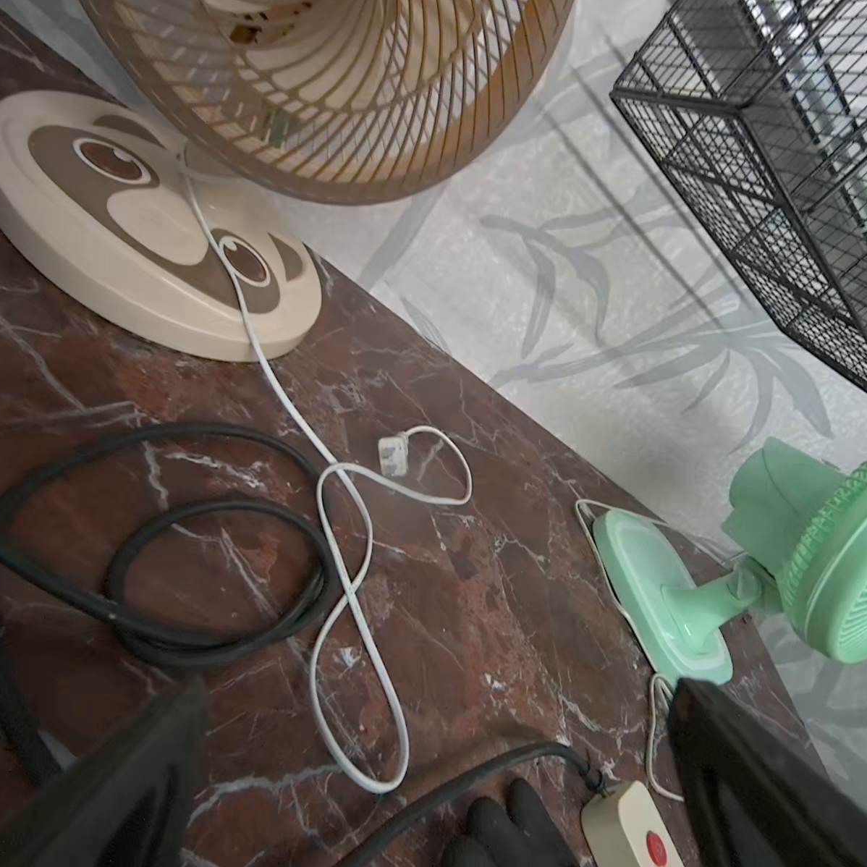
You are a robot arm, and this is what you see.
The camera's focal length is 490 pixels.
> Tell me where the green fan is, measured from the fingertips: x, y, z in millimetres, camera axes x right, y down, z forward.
(318, 31, 268)
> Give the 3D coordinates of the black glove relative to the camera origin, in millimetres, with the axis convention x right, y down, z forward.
(50, 204, 264)
